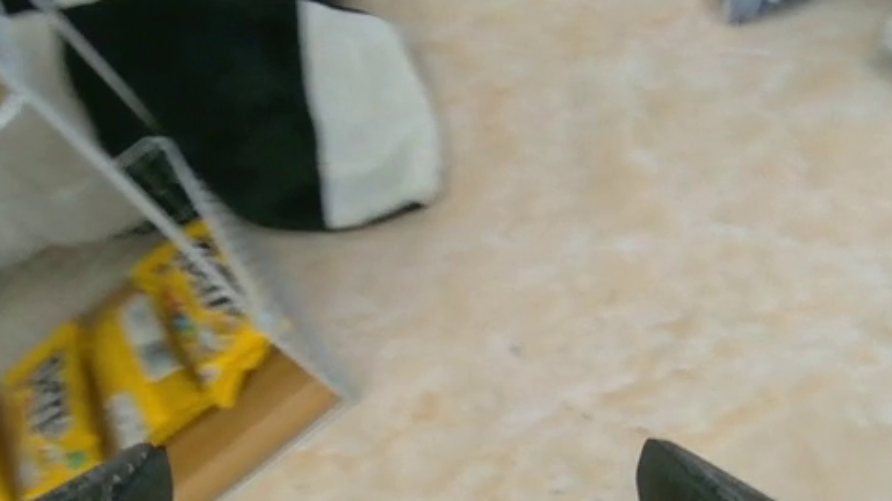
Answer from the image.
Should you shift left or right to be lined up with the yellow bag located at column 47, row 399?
Left
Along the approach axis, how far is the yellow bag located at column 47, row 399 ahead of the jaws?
22 centimeters
